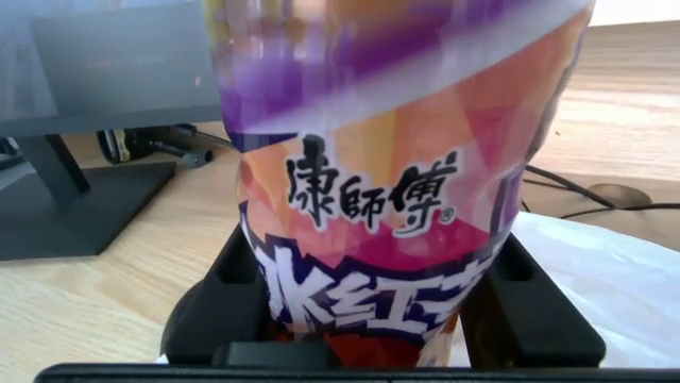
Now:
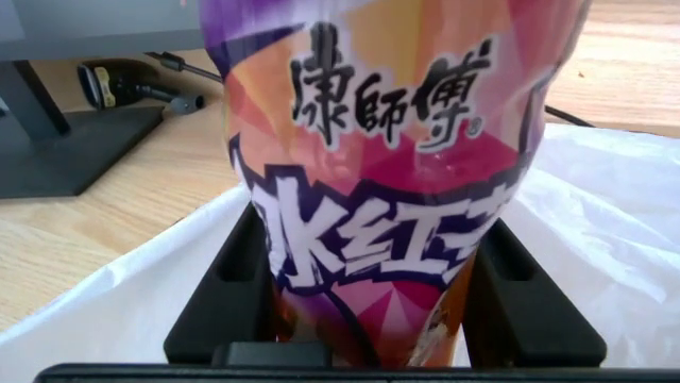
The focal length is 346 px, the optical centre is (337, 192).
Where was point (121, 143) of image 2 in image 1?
[137, 201]
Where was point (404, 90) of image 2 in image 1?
moved
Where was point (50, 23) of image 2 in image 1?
[79, 102]
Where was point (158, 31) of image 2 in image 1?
[175, 107]
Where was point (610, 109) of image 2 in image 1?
[587, 162]
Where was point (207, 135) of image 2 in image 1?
[216, 190]
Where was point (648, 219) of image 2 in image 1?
[593, 302]
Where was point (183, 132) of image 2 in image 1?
[193, 188]
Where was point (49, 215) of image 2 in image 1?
[72, 275]
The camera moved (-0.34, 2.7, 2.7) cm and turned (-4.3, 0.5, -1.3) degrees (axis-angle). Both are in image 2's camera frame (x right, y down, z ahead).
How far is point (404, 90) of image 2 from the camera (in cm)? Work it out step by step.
Same point in image 1: it moved, so can't triangulate
Depth ≈ 5.1 cm
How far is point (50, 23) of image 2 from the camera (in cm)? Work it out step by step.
Same point in image 1: (79, 102)
Lens distortion: small
Without the rotation = (79, 102) rotated by (4.3, -0.5, 1.3) degrees = (71, 67)
Parallax in y = 67 − 23 = 44 px
Pixels from centre = 67 − 192 = -125 px
Depth = (focal length × move down − pixels from centre × move ahead) / parallax = (346 × 2.7 − (-125) × 2.7) / 44 = (934.2 − (-337.5)) / 44 = 1271.7 / 44 = 28.9 cm
